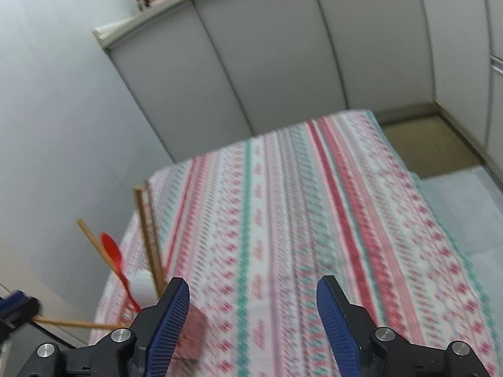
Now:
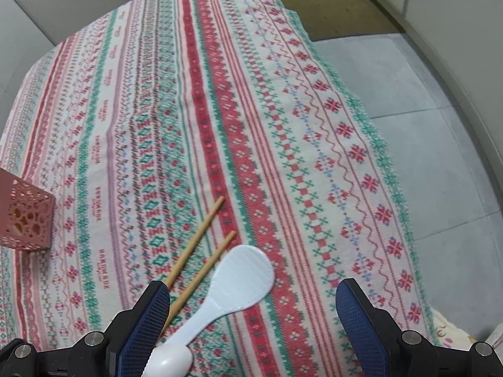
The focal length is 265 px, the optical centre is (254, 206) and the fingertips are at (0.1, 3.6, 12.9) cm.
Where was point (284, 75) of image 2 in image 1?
[419, 242]
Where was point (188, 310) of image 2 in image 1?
out of view
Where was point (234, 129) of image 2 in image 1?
[385, 288]
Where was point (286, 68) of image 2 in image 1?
[420, 236]
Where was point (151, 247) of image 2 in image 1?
[314, 375]
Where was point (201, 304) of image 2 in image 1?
out of view
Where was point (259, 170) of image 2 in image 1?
[404, 322]
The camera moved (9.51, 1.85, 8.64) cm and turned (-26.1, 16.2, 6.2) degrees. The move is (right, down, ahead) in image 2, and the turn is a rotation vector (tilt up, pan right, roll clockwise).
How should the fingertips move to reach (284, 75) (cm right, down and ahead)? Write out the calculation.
In image 1: (419, 242)
Lens distortion: too large to triangulate
Estimated depth ~ 25.8 cm
Right of the camera ~ 3.2 cm
Down from the camera ~ -14.1 cm
From the fingertips = (right, down, depth) - fingertips = (3.2, -14.1, 25.8) - (0.1, 3.6, 12.9) = (3.1, -17.7, 12.9) cm
Between the fingers? no
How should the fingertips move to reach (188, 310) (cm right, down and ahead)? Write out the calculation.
In image 1: out of view, so can't triangulate
Estimated depth ~ 20.7 cm
Right of the camera ~ -5.6 cm
Down from the camera ~ 8.8 cm
From the fingertips = (right, down, depth) - fingertips = (-5.6, 8.8, 20.7) - (0.1, 3.6, 12.9) = (-5.7, 5.2, 7.8) cm
Between the fingers? no
